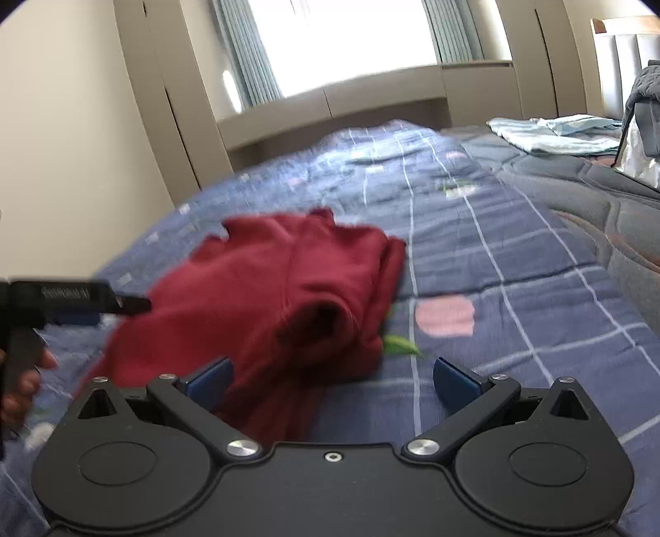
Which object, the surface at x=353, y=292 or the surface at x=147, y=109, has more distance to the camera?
the surface at x=147, y=109

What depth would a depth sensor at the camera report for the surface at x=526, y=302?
17.5cm

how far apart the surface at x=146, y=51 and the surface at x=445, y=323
236.9cm

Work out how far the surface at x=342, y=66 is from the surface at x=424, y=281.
221.1cm

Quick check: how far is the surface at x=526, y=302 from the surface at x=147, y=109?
231.0cm

